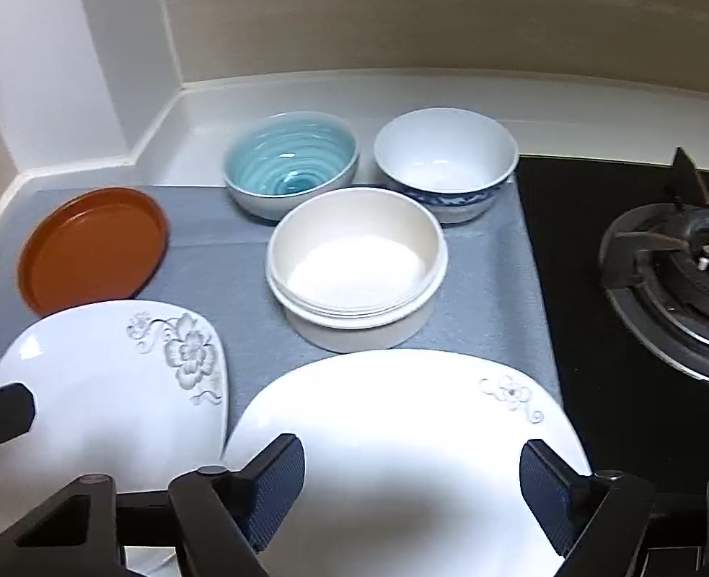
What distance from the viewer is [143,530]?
0.081 meters

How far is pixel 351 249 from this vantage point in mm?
439

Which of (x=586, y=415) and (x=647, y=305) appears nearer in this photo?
(x=586, y=415)

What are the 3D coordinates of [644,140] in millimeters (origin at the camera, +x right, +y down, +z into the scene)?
(338, -182, 566)

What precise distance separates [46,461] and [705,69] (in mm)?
764

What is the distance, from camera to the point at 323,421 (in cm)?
32.3

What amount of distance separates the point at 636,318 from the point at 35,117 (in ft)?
1.925

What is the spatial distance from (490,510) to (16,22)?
560 millimetres

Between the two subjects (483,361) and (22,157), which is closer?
(483,361)

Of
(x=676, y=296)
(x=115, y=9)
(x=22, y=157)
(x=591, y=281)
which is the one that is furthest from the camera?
(x=22, y=157)

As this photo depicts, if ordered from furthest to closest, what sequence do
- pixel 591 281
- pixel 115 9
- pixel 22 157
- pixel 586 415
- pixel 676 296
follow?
pixel 22 157
pixel 115 9
pixel 591 281
pixel 676 296
pixel 586 415

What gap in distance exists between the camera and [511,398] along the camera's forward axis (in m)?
0.313

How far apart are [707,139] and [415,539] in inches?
23.00

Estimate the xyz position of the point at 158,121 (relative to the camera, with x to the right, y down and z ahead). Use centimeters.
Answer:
(-22.0, -18.5, 55.8)

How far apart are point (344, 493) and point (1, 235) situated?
45.0 centimetres

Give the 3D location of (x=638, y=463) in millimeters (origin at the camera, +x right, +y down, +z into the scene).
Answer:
(173, 108, 290)

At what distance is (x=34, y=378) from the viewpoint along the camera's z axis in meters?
0.374

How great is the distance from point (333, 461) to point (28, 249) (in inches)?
14.55

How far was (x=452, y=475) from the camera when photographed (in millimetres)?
300

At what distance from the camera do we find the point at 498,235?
437 mm

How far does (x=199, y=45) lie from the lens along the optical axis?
1.861 ft

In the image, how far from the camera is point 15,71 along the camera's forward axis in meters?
0.434

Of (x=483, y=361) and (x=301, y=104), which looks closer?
(x=483, y=361)
